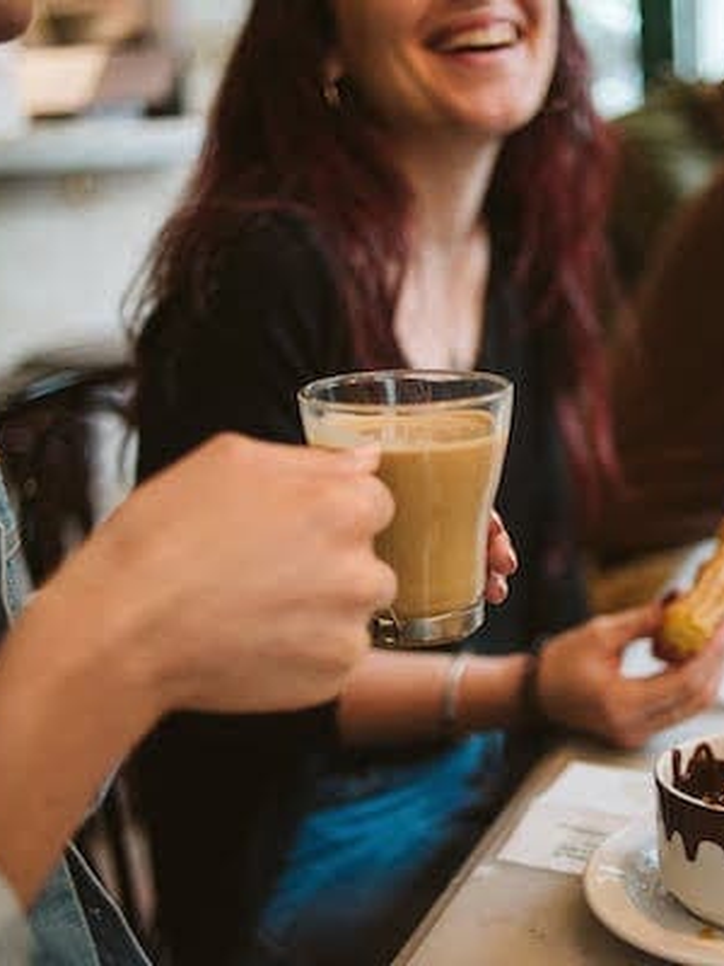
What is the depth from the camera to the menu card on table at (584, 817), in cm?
104.6
